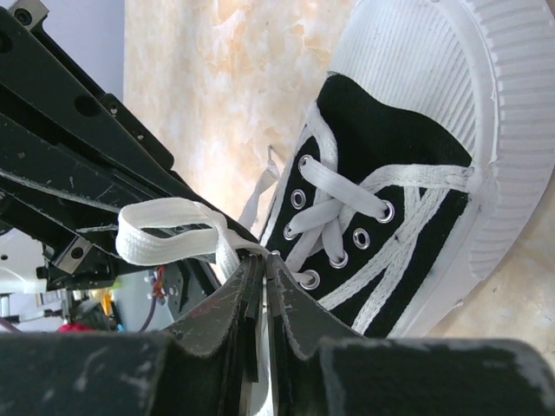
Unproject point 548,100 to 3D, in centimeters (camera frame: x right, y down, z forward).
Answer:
(8.2, -3.3, 11.4)

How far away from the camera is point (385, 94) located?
13.7cm

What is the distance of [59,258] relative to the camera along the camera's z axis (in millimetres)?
176

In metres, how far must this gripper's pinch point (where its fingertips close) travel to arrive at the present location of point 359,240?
0.04

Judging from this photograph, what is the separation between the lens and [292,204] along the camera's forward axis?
0.17 metres

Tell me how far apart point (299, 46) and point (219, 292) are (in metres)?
0.18

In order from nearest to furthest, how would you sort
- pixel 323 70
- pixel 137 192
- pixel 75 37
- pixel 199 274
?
pixel 137 192
pixel 323 70
pixel 199 274
pixel 75 37

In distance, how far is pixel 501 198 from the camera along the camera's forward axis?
0.12 meters

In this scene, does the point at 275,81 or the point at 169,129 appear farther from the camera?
the point at 169,129

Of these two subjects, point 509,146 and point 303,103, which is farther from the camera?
point 303,103

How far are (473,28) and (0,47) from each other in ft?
0.51

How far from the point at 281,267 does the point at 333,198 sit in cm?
4.4

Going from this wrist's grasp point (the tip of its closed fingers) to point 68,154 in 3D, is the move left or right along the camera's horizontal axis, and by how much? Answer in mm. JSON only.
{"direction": "left", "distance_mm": 69}

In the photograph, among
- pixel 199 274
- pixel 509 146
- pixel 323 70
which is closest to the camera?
pixel 509 146

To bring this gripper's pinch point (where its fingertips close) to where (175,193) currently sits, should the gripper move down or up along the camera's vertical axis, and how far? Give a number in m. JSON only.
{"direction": "up", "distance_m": 0.027}

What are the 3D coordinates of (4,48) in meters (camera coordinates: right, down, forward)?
(-0.095, -0.055, 0.127)

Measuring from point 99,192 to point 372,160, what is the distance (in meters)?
0.10

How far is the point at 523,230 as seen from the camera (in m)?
0.14

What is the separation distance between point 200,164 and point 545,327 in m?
0.32

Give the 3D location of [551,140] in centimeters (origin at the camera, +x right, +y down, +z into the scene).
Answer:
(8.6, -2.1, 11.8)

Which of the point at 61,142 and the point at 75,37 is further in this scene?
the point at 75,37

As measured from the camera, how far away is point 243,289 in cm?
10.7

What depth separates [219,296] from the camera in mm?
98

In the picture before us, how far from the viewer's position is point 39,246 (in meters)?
0.41

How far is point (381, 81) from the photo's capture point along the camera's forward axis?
0.14 metres

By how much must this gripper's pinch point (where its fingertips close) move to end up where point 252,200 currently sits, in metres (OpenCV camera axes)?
(-0.012, -0.027, 0.131)
